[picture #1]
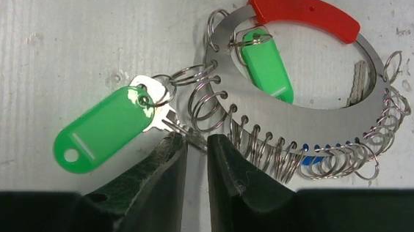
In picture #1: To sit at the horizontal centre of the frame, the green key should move right.
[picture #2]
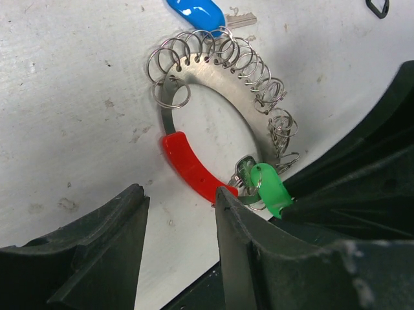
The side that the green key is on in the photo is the right.
